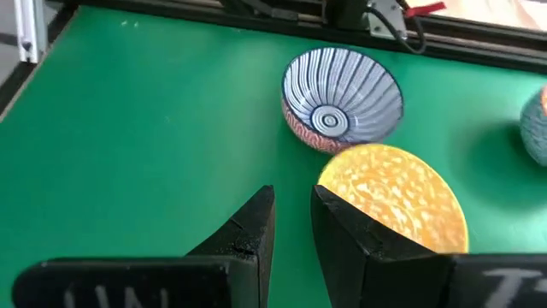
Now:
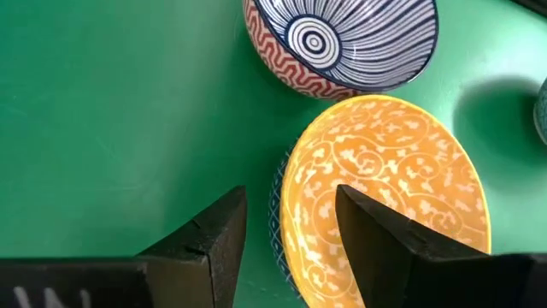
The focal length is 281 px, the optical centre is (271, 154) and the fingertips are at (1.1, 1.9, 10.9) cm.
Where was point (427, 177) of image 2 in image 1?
[421, 194]
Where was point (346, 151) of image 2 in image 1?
[361, 184]
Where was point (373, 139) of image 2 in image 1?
[377, 173]
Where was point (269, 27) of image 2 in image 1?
[297, 118]
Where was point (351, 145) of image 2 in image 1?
[364, 180]
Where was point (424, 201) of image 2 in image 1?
[423, 212]
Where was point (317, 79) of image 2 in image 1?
[329, 142]
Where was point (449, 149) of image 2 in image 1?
[425, 171]
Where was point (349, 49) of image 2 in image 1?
[354, 120]
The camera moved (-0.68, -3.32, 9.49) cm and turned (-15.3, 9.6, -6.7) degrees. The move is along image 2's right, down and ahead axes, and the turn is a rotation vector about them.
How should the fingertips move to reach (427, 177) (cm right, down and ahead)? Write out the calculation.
In image 1: (421, 194)
Lens distortion: small
With the camera's turn undone = (421, 194) rotated by (15.3, -9.6, 6.7) degrees = (363, 132)
Shift in x = 363 - 427 = -64 px
Pixels from centre = 363 - 271 = 92 px
Depth = (focal length × move right - pixels from centre × move ahead) / shift = (281 × (-0.68) - 92 × 9.49) / (-64) = (-191.08 - 873.08) / (-64) = -1064.16 / (-64) = 16.6 cm
Right of the camera = (x - centre x) × depth / focal length = (427 - 271) × 16.6 / 281 = 9.2 cm
Down from the camera = (y - centre y) × depth / focal length = (177 - 154) × 16.6 / 281 = 1.4 cm
From the fingertips = (right, down, depth) - fingertips = (9.2, 1.4, 16.6) - (1.1, 1.9, 10.9) = (8.1, -0.5, 5.7) cm
Would closing now pinch that exact spot? no
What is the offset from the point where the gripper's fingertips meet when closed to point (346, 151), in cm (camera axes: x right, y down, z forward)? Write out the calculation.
In image 1: (361, 184)
Lens distortion: small
With the camera's turn undone = (361, 184) rotated by (15.3, -9.6, 6.7) degrees = (312, 116)
Shift in y = 116 - 151 = -35 px
Pixels from centre = 116 - 154 = -38 px
Depth = (focal length × move down - pixels from centre × move ahead) / shift = (281 × (-3.32) - (-38) × 9.49) / (-35) = (-932.92 - (-360.62)) / (-35) = -572.3 / (-35) = 16.4 cm
Right of the camera = (x - centre x) × depth / focal length = (346 - 271) × 16.4 / 281 = 4.4 cm
Down from the camera = (y - centre y) × depth / focal length = (151 - 154) × 16.4 / 281 = -0.2 cm
From the fingertips = (right, down, depth) - fingertips = (4.4, -0.2, 16.4) - (1.1, 1.9, 10.9) = (3.3, -2.1, 5.5) cm
Would closing now pinch that exact spot? no
